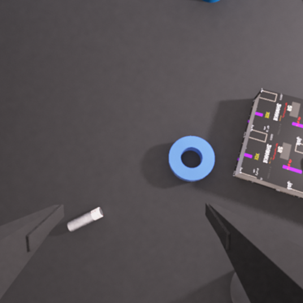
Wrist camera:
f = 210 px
> Depth of the battery @ (85, 219) from the viewer? [centimetres] Reply in plain English.
I'd estimate 29.7 centimeters.
> For this image, is the camera closer to the point at (289, 53) or not, when compared with the book @ (297, 139)?
No.
> I'm checking: the point at (41, 70) further than 20 centimeters from the camera?
Yes.
> Range to the point at (142, 100)? [centimetres] Reply in plain English.
Estimated at 35.4 centimeters.
> Work out which of the point at (130, 12) and the point at (259, 205) is closer to the camera. Reply in plain English.
It's the point at (259, 205).
> What is the true 3D distance from the book @ (297, 139) to the battery @ (85, 219)? [centimetres] Reply in plain English.
Estimated: 32.0 centimeters.
